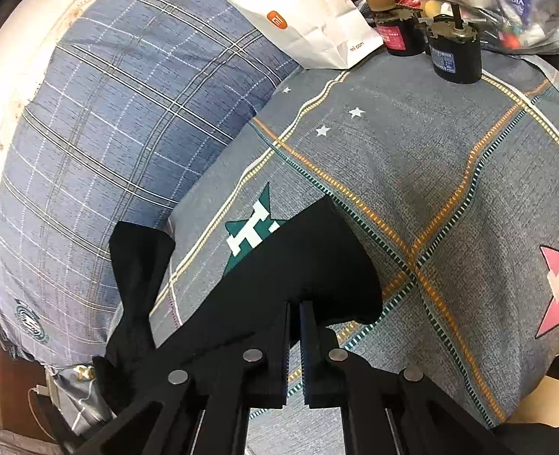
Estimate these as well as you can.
How much distance separates the camera from point (182, 273)? (in centimeters) Just the number.
30.8
How far is point (108, 108) from where the picture was taken? (in centimeters) Just the number.
29.8
Q: distance between point (108, 108) and point (182, 273)? (in centimeters) Just the number.
31.3
Work out how much farther point (214, 248) lies from the camera than point (290, 257) does. (in centimeters) Just the number.
12.6
Give me the depth of point (347, 255). (in centimeters) Just the number.
14.3
Depth to point (180, 319), please. (in centimeters) Just the number.
27.6
